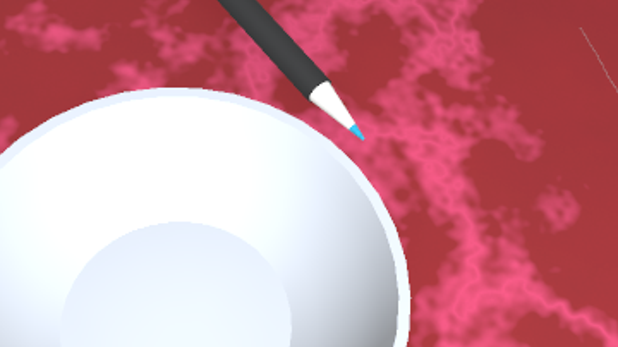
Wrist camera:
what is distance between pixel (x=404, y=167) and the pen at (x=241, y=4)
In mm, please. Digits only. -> 74
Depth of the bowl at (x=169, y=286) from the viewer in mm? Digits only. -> 259
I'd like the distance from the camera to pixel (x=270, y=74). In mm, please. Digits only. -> 302
